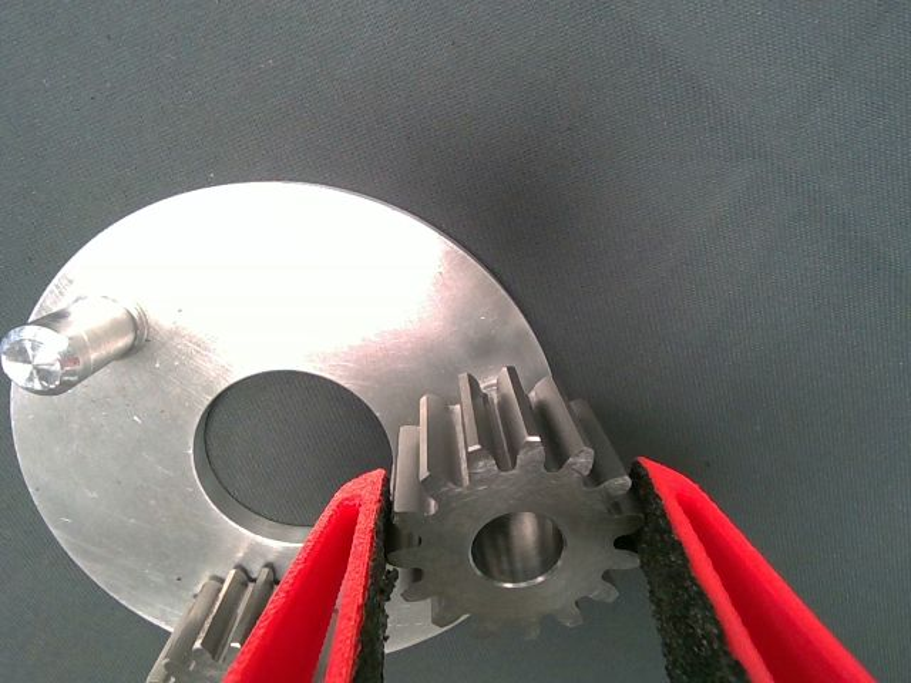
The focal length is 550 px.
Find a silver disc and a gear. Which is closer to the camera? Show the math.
Silver disc: at (285, 327), depth ≈ 12.7 cm
Gear: at (513, 534), depth ≈ 9.4 cm
Depths: 9.4 < 12.7
Answer: gear
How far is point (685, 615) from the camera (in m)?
0.07
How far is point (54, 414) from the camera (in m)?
0.13
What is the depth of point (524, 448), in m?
0.08
